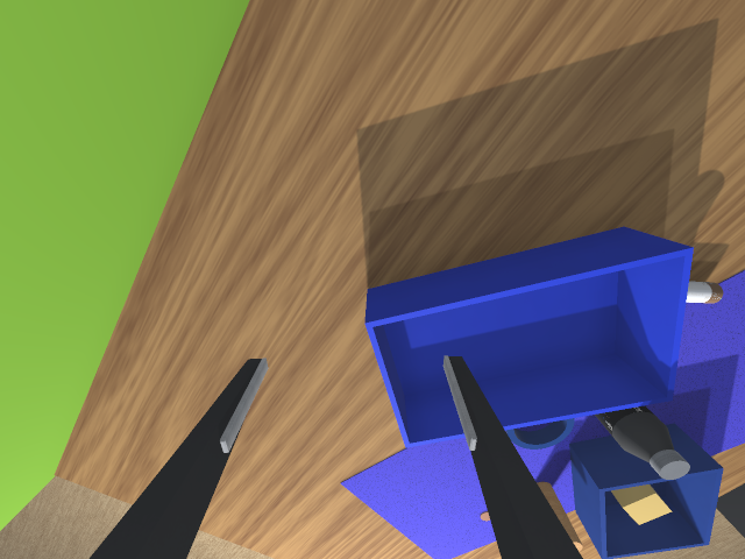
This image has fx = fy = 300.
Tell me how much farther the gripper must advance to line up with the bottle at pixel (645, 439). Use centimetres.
12.5 centimetres
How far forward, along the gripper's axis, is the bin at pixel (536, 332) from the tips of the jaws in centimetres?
23.1 centimetres
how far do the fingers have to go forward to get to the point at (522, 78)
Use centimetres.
24.3 centimetres
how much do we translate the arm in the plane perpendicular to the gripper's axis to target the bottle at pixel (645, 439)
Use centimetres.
Right 31.6 centimetres, down 21.2 centimetres
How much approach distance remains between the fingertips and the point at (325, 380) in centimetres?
23.7 centimetres
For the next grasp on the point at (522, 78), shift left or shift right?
Right
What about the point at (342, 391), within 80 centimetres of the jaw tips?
Yes
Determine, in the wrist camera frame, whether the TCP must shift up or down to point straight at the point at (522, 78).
Up
